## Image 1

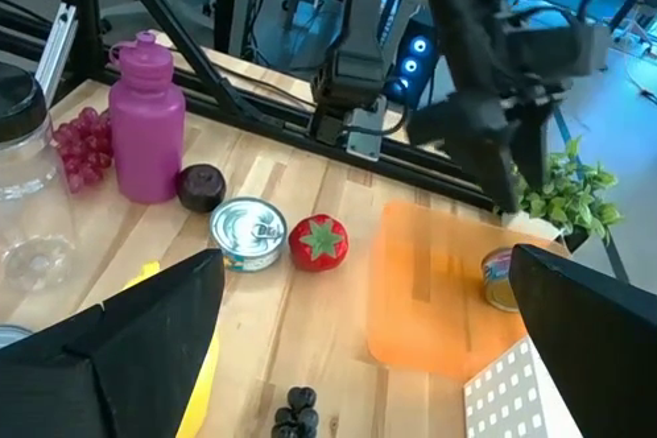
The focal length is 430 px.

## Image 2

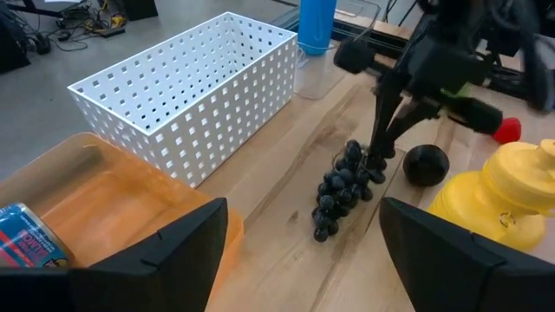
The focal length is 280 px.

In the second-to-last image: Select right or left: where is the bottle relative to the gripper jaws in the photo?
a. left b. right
a. left
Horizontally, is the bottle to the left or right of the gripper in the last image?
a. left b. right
b. right
